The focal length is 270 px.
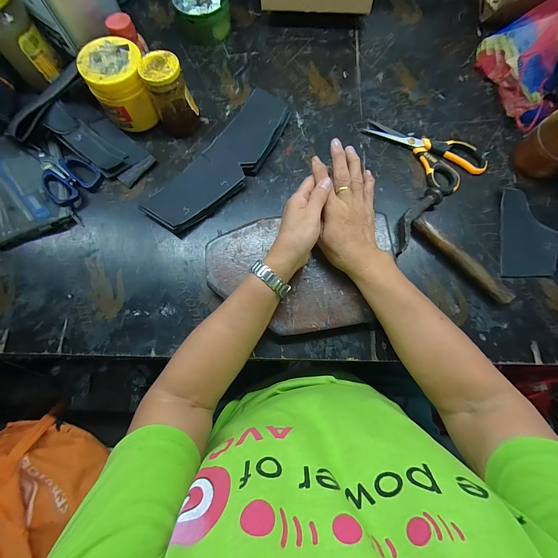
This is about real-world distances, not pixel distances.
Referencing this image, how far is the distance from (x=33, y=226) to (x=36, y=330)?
15.9cm

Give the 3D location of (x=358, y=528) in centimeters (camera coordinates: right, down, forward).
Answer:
(5.1, 15.9, 17.4)

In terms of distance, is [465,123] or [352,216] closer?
[352,216]

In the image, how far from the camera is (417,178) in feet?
1.47

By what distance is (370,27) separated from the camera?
536 millimetres

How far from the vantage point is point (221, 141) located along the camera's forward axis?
1.472ft

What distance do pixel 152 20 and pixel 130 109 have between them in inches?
10.87

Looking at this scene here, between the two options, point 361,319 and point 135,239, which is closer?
point 361,319

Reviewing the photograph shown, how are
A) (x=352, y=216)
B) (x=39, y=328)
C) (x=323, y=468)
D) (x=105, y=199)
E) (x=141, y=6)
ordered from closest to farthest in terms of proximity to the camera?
(x=323, y=468) → (x=352, y=216) → (x=39, y=328) → (x=105, y=199) → (x=141, y=6)

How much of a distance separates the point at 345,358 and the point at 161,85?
0.47 m

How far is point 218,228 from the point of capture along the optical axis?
0.43 metres

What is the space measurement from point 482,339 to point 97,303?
21.78 inches

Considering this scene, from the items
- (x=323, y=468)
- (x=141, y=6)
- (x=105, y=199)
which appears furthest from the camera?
(x=141, y=6)

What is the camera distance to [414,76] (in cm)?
50.2

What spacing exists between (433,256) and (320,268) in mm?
174

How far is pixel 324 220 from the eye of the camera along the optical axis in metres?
0.36

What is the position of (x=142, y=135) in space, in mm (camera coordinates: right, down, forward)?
(-237, -249, 473)

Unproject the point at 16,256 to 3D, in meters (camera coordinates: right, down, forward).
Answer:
(-0.408, -0.034, 0.423)

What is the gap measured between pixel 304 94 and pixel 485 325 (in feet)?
1.59

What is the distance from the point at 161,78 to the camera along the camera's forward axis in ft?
1.26

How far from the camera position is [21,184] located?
0.43 metres

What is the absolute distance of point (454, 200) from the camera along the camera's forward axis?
0.44 metres
